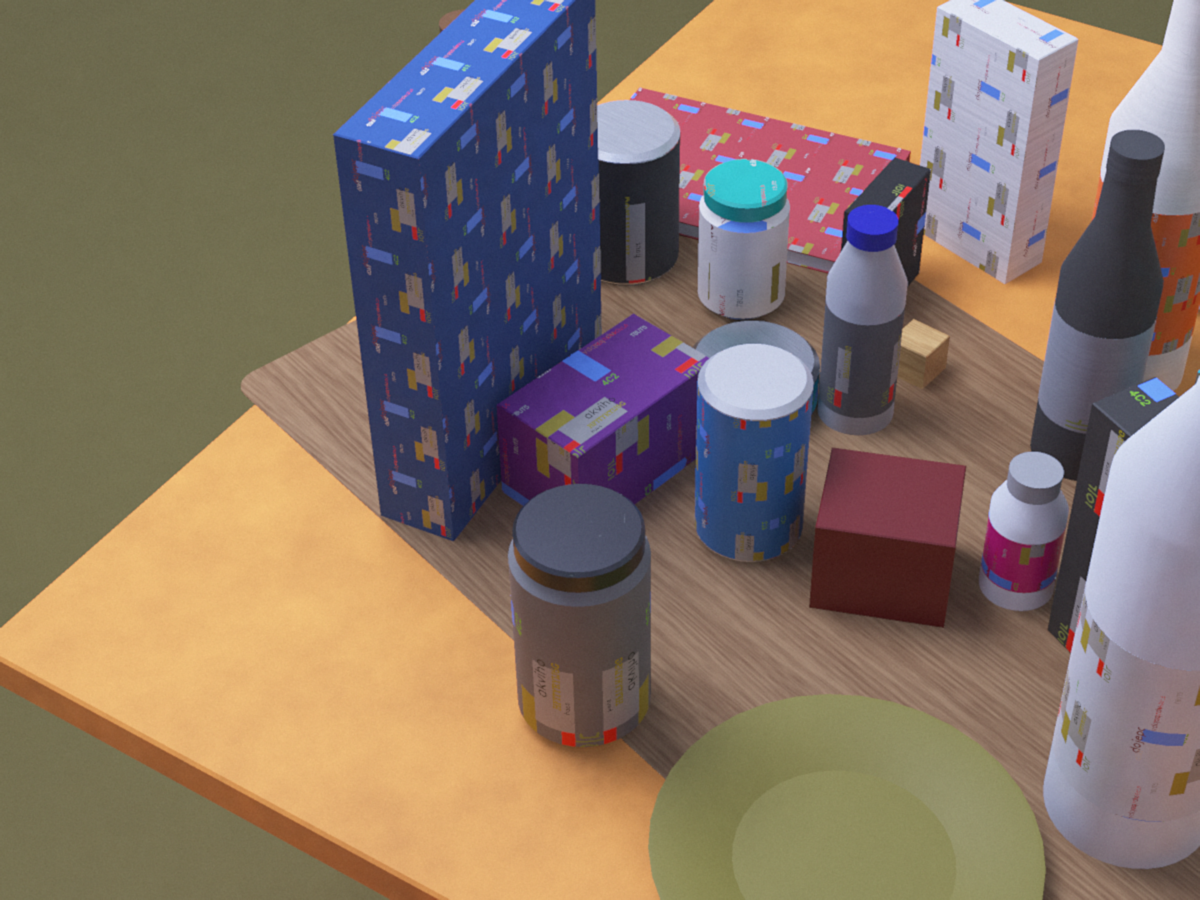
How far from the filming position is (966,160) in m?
1.38

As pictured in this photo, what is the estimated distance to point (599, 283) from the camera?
51.94 inches

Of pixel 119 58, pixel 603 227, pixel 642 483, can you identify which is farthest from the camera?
pixel 119 58

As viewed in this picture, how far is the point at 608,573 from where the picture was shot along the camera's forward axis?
1.02 meters

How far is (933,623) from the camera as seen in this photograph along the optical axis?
1.17 m

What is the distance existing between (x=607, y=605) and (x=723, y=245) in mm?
384

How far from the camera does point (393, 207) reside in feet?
3.51

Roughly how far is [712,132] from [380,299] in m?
0.49

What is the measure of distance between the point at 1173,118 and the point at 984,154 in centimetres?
19.9

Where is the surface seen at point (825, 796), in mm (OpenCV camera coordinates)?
(121, 185, 1077)

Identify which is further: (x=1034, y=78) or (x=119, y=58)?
(x=119, y=58)

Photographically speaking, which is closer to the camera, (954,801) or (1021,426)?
(954,801)

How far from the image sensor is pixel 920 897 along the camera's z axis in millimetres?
1029

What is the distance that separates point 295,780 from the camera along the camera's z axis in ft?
3.60

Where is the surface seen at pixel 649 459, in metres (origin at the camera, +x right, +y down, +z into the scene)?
(0.030, 0.006, 1.237)

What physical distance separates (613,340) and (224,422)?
1088 millimetres

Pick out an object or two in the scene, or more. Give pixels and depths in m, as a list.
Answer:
- box [604, 416]: 1.201 m

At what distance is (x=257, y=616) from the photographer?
1187 mm
